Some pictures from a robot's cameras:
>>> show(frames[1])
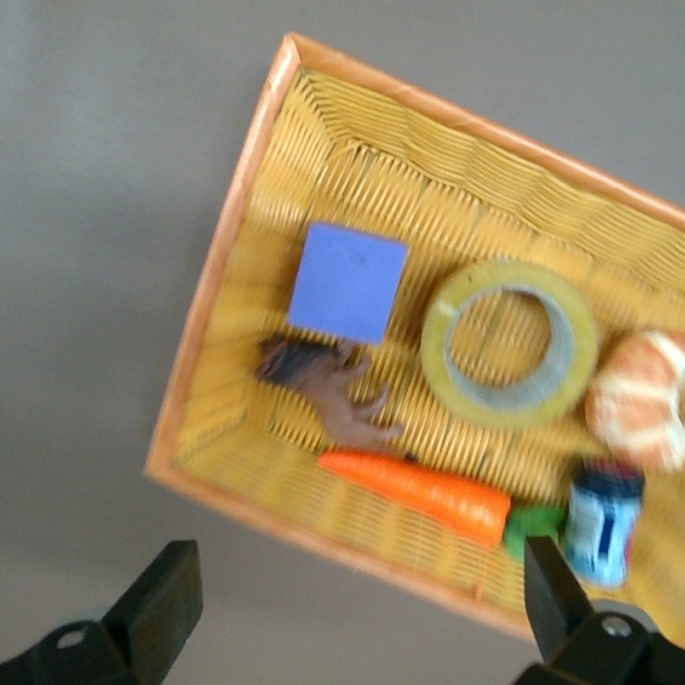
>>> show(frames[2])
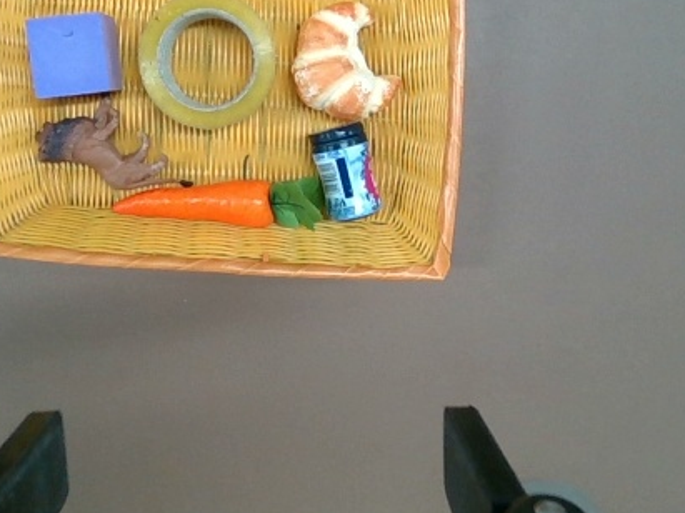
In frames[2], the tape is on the left.
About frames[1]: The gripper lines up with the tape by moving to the right.
